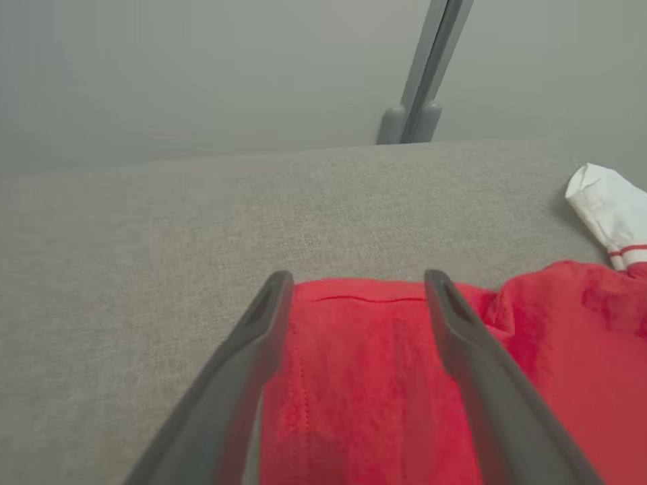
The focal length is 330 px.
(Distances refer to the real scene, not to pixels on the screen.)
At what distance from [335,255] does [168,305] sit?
0.087m

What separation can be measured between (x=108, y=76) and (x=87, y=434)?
41.6 centimetres

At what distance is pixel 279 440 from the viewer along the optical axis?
11.7cm

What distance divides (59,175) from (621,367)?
32.5 cm

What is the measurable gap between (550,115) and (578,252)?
0.623 meters

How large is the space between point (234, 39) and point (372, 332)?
41.9cm

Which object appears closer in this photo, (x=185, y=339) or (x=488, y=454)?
(x=488, y=454)

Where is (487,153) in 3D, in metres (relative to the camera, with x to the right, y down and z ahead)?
(0.153, -0.084, 0.294)

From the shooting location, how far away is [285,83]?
1.554 ft

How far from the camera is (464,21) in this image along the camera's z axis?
0.468 m

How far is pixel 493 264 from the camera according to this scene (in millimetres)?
197

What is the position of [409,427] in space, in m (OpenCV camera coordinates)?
(0.032, 0.069, 0.116)

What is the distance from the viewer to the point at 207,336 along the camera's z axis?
0.153 m

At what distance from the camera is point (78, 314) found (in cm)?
15.5

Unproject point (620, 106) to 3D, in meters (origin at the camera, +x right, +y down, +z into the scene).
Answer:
(0.704, -0.328, 0.694)

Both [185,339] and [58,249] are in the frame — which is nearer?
[185,339]

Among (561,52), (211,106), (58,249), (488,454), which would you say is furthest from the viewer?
(561,52)

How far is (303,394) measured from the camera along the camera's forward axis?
12.5cm

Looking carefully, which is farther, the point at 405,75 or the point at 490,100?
the point at 490,100

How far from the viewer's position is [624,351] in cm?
14.0

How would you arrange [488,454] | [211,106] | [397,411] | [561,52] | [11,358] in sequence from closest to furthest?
[488,454] < [397,411] < [11,358] < [211,106] < [561,52]

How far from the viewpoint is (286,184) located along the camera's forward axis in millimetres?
229

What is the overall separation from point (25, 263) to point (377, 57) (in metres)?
0.477
